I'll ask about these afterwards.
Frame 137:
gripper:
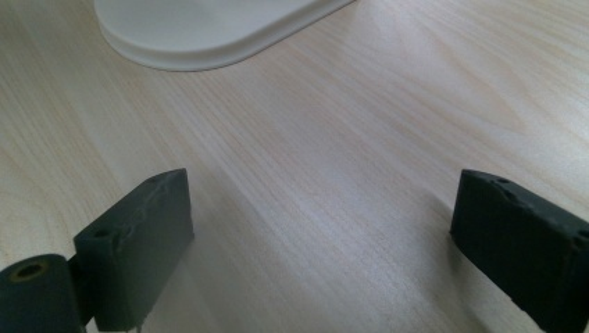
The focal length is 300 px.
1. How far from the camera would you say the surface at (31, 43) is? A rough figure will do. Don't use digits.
fifteen centimetres
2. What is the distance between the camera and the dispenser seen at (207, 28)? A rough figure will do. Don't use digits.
fourteen centimetres
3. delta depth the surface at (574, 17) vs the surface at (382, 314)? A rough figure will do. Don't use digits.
seven centimetres
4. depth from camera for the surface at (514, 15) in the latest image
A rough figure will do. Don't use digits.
sixteen centimetres
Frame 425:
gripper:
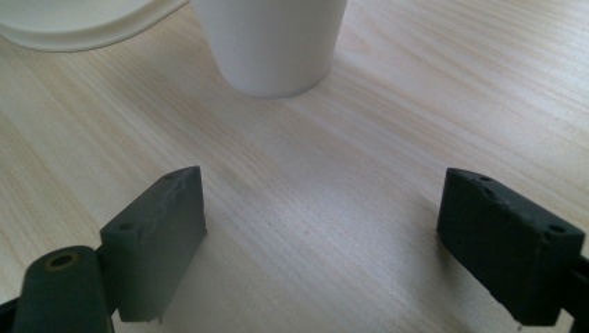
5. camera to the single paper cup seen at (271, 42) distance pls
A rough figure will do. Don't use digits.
eleven centimetres
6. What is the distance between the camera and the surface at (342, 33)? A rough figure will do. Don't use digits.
sixteen centimetres
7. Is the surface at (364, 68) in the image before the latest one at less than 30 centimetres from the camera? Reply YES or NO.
YES
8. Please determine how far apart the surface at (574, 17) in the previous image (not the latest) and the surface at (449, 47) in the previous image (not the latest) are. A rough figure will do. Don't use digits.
seven centimetres
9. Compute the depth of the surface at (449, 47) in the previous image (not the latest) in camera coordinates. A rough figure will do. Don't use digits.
fifteen centimetres
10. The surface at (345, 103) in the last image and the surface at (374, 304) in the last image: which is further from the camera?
the surface at (345, 103) in the last image
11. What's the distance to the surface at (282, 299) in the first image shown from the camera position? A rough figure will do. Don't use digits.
nine centimetres
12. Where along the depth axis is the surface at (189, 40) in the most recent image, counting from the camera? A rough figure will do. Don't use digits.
fifteen centimetres
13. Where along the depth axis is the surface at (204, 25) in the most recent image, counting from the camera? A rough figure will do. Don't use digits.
twelve centimetres
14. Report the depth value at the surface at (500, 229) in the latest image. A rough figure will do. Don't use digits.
seven centimetres
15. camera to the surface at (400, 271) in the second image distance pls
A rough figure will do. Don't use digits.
ten centimetres
